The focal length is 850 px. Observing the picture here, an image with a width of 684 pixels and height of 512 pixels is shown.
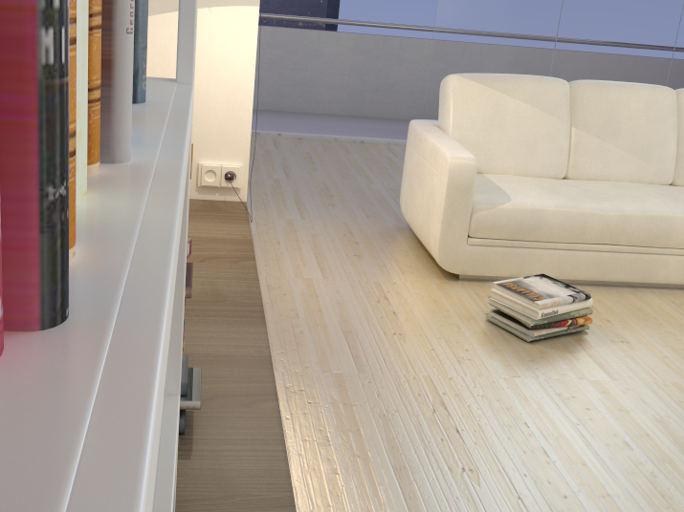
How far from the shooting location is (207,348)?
251cm

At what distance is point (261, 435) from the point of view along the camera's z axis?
2.08 meters

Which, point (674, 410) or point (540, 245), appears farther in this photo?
point (540, 245)

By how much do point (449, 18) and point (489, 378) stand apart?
4323 mm

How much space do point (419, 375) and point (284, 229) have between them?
5.36ft

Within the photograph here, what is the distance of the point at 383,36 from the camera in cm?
762

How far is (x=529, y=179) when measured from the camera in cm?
418

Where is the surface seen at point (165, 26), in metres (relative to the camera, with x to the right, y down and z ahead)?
(-0.80, -1.04, 3.80)

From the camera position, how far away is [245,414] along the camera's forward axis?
2168mm

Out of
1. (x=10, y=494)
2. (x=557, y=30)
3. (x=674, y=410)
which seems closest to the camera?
(x=10, y=494)

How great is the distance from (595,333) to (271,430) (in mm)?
1732

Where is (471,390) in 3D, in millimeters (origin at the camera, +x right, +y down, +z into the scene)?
(420, 438, 2796)

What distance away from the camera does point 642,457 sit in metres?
2.50

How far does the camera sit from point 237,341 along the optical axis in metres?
2.58

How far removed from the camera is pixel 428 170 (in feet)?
12.9

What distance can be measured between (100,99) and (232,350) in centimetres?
193

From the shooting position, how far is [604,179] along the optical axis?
14.2 feet

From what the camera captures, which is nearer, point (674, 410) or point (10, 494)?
point (10, 494)

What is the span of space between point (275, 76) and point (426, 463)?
226 inches

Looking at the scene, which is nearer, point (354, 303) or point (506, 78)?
point (354, 303)

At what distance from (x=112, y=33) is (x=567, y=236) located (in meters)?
3.39

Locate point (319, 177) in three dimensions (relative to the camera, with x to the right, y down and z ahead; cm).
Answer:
(-15, -51, 549)

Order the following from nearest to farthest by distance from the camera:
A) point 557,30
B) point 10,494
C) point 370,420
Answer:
point 10,494 → point 370,420 → point 557,30
